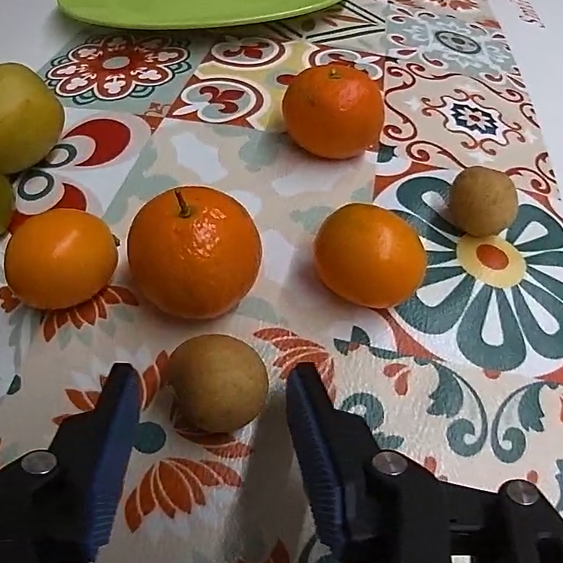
Camera distance of the brown round fruit located at (216, 376)? Use inches.
4.3 inches.

Give me the width of the brown round fruit located at (216, 376), please. Use inches.
0.9 inches.

